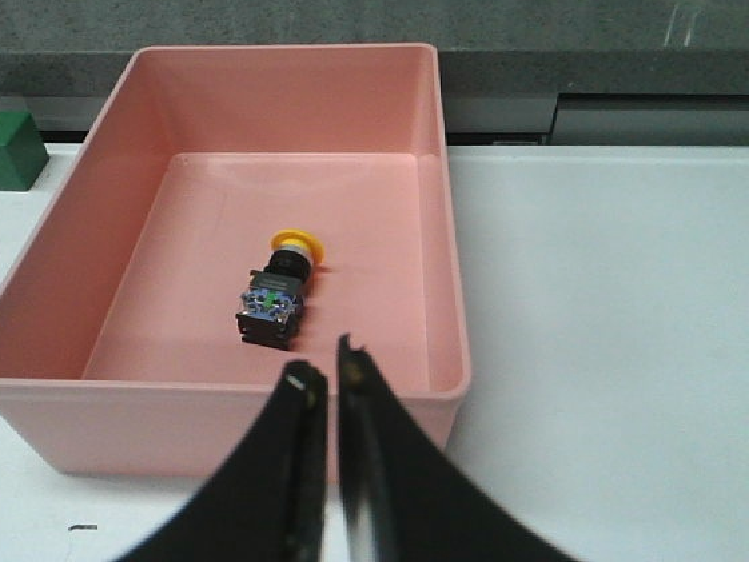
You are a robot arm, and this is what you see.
Question: Is the pink bin at (106, 351) beyond where the jaws end up after a 400 millimetres advance along their pointing direction?
(1) No (2) Yes
Answer: 1

Question: is the pink bin at (106, 351) on the gripper's right side
(1) No (2) Yes
Answer: 1

